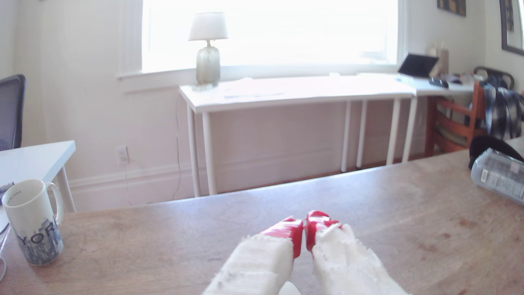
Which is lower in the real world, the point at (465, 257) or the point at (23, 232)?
point at (465, 257)

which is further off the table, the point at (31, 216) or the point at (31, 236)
point at (31, 216)

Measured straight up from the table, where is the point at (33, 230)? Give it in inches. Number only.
2.6

